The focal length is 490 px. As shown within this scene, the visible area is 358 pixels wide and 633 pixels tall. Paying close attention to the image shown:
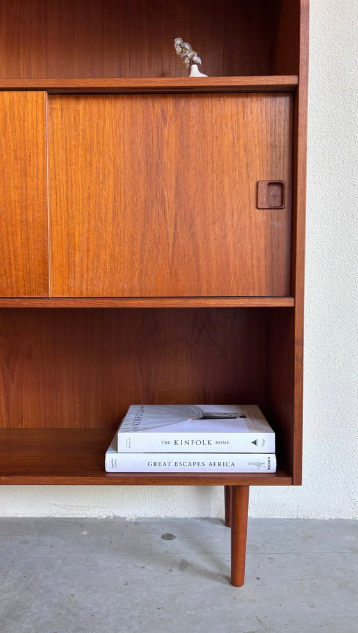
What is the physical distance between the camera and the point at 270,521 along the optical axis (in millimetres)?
1353

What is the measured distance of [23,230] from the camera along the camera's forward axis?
959 mm

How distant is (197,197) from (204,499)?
2.81 ft

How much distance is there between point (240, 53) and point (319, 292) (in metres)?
0.63

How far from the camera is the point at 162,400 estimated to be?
130cm

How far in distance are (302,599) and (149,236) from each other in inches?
32.3

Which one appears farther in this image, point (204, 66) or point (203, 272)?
point (204, 66)

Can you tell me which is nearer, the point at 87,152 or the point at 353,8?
the point at 87,152

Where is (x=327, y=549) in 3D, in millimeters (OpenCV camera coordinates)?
(369, 578, 1218)

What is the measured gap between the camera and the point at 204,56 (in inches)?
47.3

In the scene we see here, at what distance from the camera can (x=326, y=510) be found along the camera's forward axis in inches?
53.3

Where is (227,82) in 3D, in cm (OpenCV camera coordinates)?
(9, -44, 91)

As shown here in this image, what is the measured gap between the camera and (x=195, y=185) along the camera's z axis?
3.15 feet

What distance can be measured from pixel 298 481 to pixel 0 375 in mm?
801

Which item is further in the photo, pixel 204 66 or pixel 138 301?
pixel 204 66

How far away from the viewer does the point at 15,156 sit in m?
0.95

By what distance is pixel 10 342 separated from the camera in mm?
1295

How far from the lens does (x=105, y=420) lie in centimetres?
130

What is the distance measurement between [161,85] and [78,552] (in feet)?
3.51

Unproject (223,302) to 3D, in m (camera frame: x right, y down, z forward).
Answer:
(0.09, -0.03, 0.96)

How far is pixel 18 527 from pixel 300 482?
0.80 meters
